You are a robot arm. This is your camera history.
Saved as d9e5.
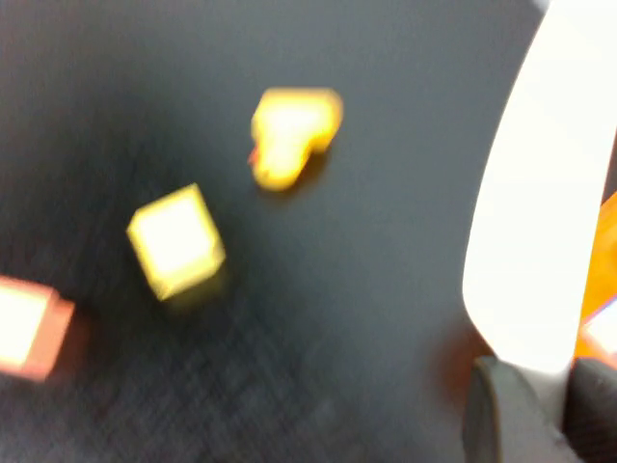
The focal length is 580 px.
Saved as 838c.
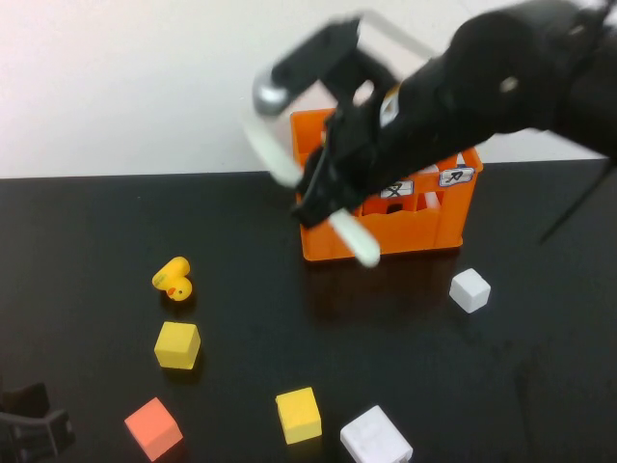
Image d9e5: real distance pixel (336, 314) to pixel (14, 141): 0.230 m
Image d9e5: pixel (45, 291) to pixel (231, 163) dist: 0.134 m
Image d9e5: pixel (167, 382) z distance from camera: 0.327 m
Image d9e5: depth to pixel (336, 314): 0.345 m
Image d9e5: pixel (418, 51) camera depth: 0.405 m
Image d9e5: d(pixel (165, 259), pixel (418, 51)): 0.223 m
